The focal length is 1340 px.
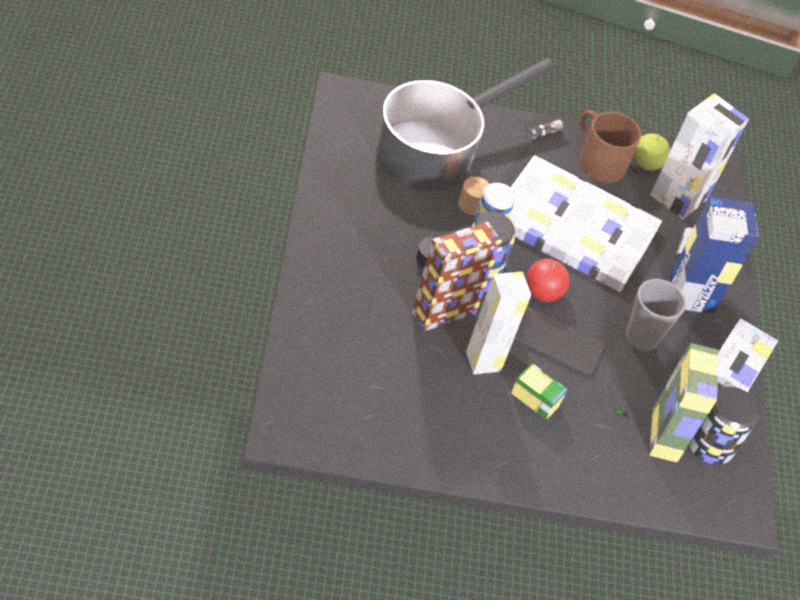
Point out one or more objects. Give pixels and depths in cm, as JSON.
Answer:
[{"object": "book", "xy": [580, 223], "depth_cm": 223.3}, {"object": "cylinder", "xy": [472, 194], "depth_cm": 220.3}]

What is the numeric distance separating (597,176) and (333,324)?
0.58m

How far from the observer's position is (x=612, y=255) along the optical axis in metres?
2.20

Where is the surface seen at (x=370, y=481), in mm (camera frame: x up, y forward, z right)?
(-257, 1894, -42)

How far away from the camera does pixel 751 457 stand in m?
2.02

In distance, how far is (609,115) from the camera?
2323 mm

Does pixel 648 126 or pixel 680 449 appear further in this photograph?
pixel 648 126

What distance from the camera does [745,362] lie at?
2.04 m

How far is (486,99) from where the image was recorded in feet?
7.46

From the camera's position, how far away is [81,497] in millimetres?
2601

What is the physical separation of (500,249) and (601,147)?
349mm

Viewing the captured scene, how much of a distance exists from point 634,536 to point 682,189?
82.8 cm

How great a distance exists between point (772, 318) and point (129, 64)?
5.574 feet

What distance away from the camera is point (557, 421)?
2.01 m

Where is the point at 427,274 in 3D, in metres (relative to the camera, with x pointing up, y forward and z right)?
(0.038, 1.997, 0.041)

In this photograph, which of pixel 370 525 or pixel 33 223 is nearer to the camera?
pixel 370 525

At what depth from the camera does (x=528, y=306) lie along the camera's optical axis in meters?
2.12

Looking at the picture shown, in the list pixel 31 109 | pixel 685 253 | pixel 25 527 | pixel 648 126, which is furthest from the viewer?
pixel 648 126
